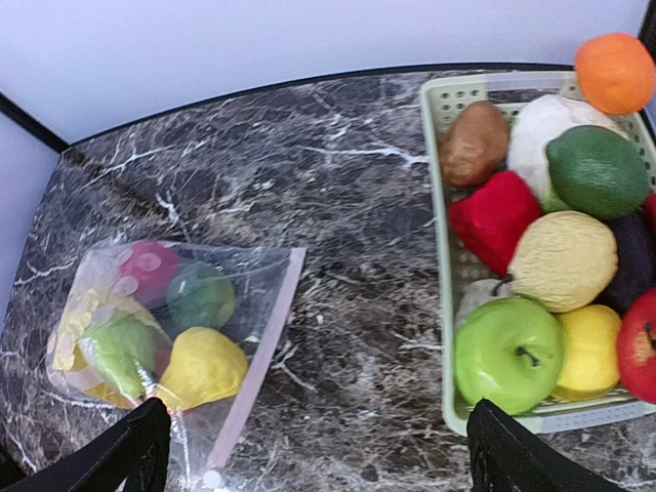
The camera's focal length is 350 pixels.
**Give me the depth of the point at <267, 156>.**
About 434 millimeters.

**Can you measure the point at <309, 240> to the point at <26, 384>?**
About 597 millimeters.

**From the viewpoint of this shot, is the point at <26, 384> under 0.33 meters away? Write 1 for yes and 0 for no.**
0

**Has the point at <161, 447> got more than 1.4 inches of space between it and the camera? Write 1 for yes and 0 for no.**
1

